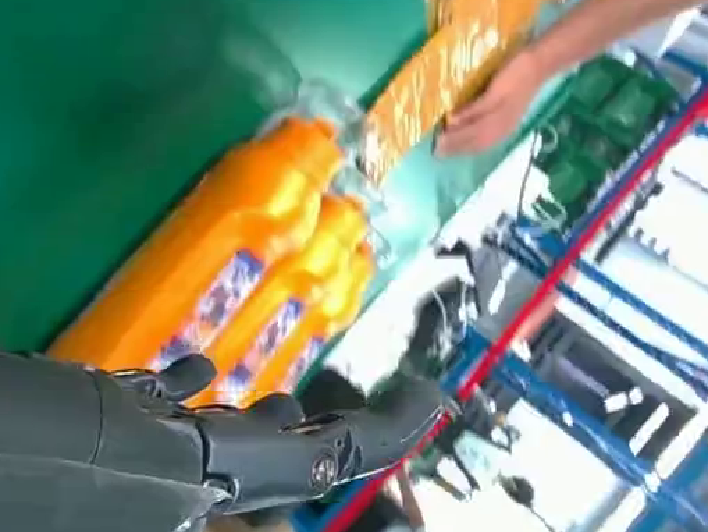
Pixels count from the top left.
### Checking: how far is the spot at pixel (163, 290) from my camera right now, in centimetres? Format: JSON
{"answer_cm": 33.8}

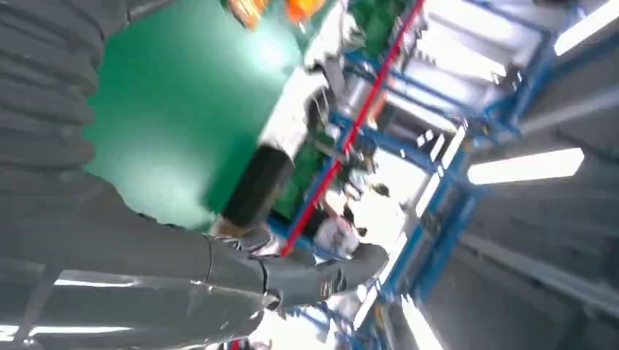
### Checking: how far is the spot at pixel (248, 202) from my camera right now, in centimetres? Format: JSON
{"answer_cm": 86.9}

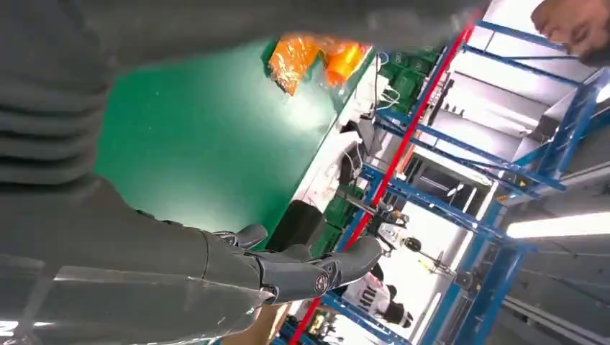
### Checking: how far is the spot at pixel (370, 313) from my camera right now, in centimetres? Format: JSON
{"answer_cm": 251.8}

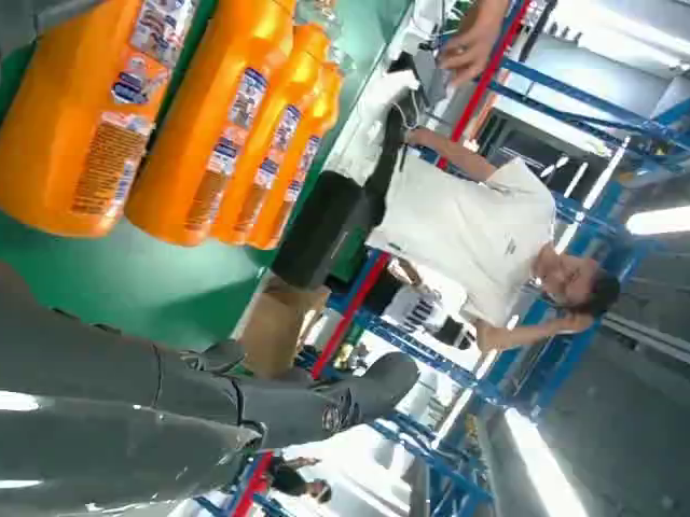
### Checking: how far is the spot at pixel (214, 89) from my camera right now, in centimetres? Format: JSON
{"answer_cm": 39.5}

